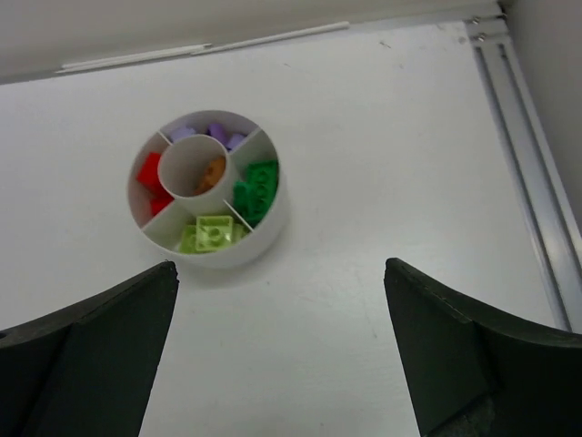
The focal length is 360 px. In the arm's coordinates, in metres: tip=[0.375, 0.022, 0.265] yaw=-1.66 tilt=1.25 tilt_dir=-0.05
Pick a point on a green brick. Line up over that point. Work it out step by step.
Green brick: at (215, 231)
Where the gripper would land: (314, 323)
Offset right in the picture ~ -0.084 m
Offset up in the picture ~ 0.075 m
Picture right, in the arm's axes = (cos(yaw), sin(yaw)) = (cos(-1.66), sin(-1.66)) = (-0.089, -0.996)
Picture up, in the arm's axes = (-sin(yaw), cos(yaw)) = (0.996, -0.089)
Move = offset right * picture right + offset up * picture up = -0.084 * (-0.089, -0.996) + 0.075 * (0.996, -0.089) = (0.082, 0.077) m
New position = tip + move = (0.375, 0.022) + (0.082, 0.077) = (0.457, 0.099) m
Distance to move = sqrt(0.082**2 + 0.077**2) = 0.112 m
Lined up to begin with (within 0.02 m)? 0.112 >= 0.02, so no
